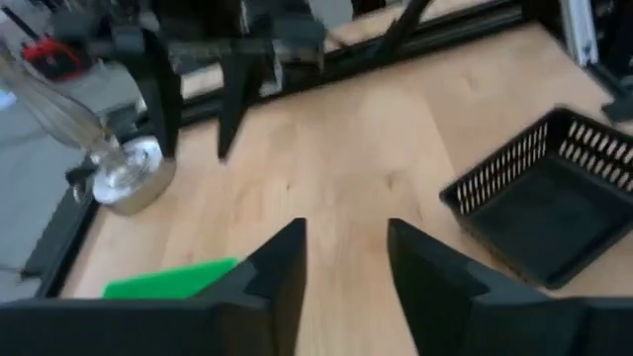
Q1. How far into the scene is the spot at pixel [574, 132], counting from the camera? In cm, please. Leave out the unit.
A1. 30.0

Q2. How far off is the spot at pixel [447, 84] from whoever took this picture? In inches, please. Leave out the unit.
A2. 17.1

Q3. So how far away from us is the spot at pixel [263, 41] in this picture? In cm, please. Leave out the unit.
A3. 21.0

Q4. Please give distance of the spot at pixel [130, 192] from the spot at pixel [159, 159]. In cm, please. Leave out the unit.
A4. 6.3

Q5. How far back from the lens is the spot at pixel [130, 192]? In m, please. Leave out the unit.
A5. 0.462

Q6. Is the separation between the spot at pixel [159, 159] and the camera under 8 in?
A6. nope

